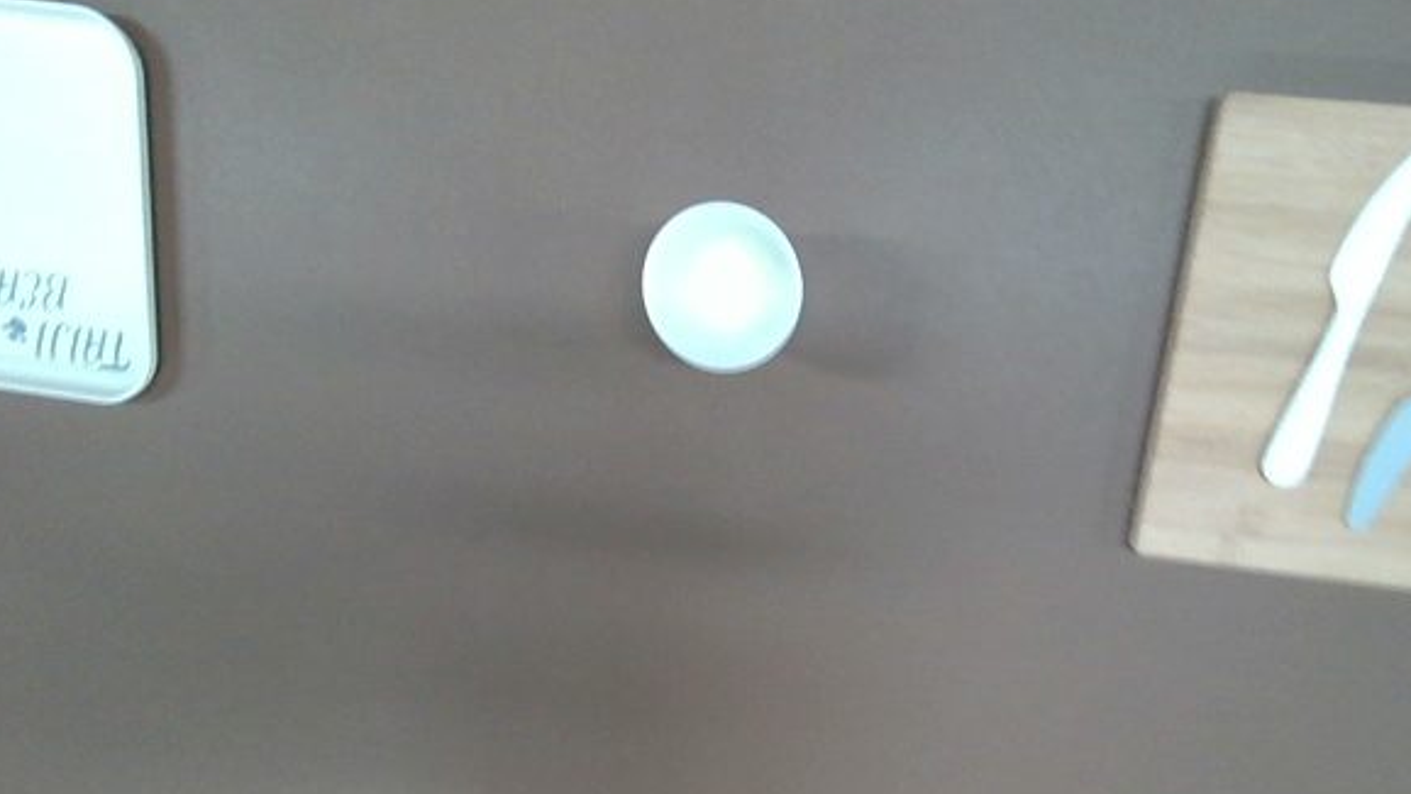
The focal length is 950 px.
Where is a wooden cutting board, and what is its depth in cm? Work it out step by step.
Pixel: (1234, 409)
Endpoints: (1337, 580), (1372, 102)
Apparent size = √((1372 − 1337)² + (580 − 102)²) = 479 px
Real size ≈ 24.4 cm
Distance = focal length × real size ÷ apparent size = 950 × 24.4 ÷ 479 = 48.4 cm
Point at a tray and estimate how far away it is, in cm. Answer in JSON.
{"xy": [62, 206], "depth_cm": 55.0}
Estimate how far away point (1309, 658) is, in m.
0.53
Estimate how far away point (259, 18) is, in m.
0.51
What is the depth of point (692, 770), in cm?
59.4
